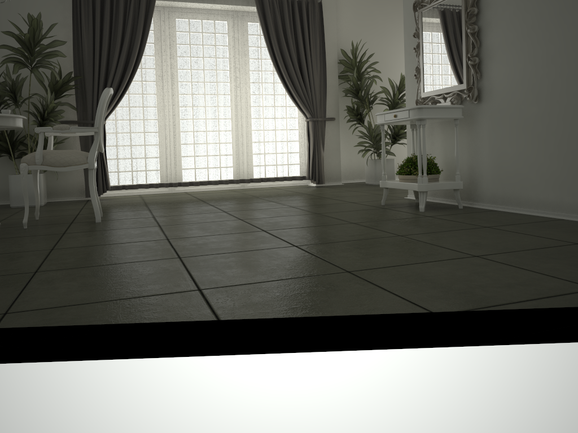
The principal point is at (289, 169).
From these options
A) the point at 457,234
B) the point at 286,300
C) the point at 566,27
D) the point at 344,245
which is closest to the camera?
the point at 286,300

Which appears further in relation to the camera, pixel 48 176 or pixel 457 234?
pixel 48 176

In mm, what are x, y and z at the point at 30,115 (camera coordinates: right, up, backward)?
(-3079, 640, -5942)

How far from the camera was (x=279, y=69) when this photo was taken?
6750 mm

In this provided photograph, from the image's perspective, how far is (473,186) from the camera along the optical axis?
157 inches

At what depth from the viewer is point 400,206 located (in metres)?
4.17

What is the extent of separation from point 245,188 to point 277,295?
542 centimetres

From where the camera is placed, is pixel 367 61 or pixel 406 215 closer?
pixel 406 215

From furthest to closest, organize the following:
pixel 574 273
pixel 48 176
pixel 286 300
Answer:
pixel 48 176
pixel 574 273
pixel 286 300

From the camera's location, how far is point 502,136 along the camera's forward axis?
12.0ft

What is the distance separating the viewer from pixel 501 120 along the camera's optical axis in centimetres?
366

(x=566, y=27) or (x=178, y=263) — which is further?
(x=566, y=27)

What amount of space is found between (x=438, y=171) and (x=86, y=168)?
4.13 meters

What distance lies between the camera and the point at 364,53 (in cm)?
713

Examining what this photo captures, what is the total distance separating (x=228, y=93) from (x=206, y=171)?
42.9 inches

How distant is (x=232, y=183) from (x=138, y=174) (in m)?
1.22

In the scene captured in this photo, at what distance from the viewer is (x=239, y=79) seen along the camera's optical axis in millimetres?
6722

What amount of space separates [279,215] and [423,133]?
1262mm

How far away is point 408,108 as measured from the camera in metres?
3.85

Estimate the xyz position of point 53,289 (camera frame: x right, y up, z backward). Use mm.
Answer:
(-877, -448, -1859)

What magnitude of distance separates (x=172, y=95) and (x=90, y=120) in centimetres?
105

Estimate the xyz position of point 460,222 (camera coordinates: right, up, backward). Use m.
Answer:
(1.09, -0.34, -3.17)

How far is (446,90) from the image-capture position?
4.13m
